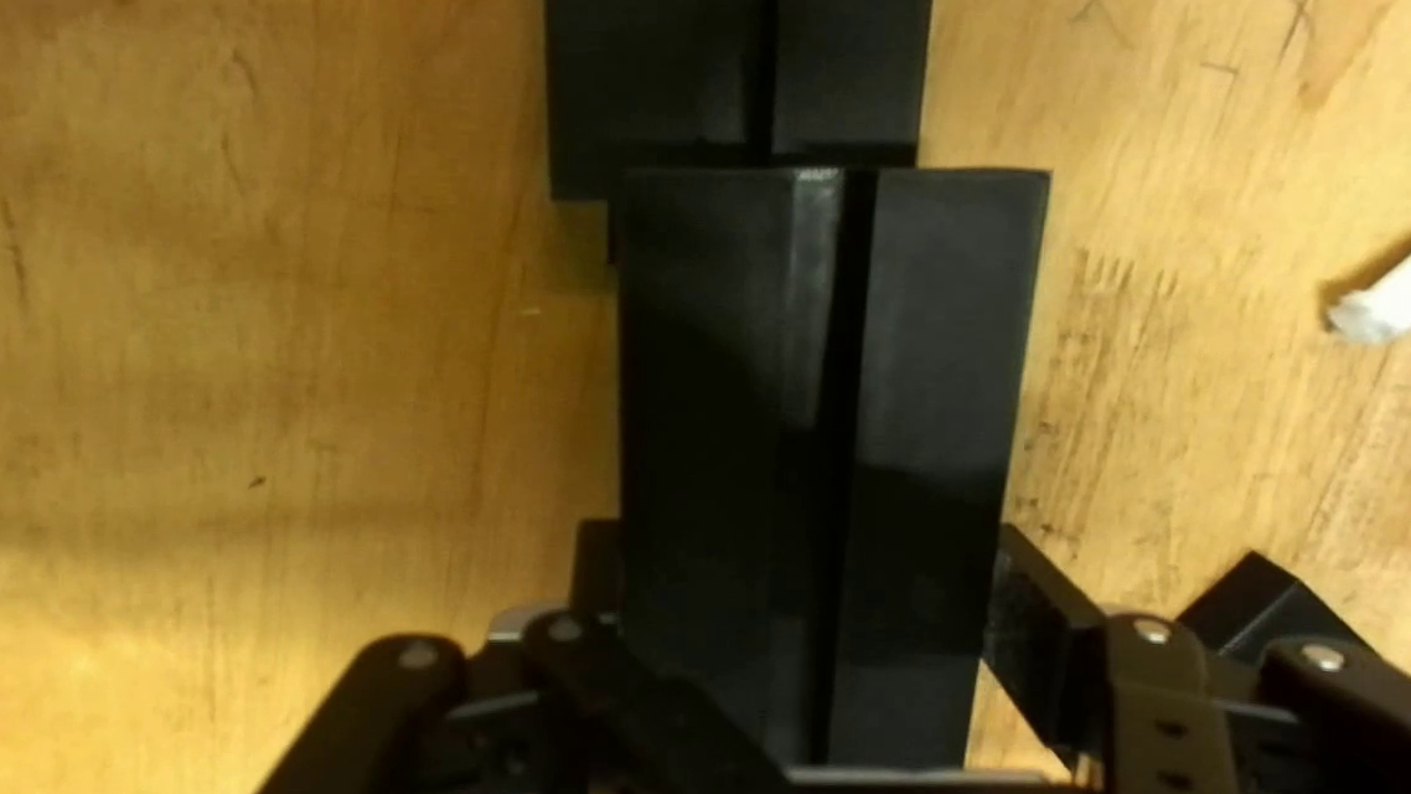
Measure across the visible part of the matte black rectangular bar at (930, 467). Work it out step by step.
Actual span ≈ 2.4 cm
Edges: (855, 459), (1006, 476)
Span in the image = sqrt((1006 - 855)^2 + (476 - 459)^2) = 152 px
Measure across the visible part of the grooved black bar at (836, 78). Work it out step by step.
Actual span ≈ 2.2 cm
Edges: (775, 77), (923, 81)
Span in the image = sqrt((923 - 775)^2 + (81 - 77)^2) = 148 px
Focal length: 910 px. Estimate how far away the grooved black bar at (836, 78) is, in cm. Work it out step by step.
Distance from the camera = focal length * actual span / span in the image = 910 * 2.2 / 148 = 13.5 cm
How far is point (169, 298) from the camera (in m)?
0.171
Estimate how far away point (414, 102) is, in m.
0.162
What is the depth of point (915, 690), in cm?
15.1
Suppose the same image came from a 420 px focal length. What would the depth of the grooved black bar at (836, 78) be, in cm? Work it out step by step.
Distance from the camera = focal length * actual span / span in the image = 420 * 2.2 / 148 = 6.2 cm
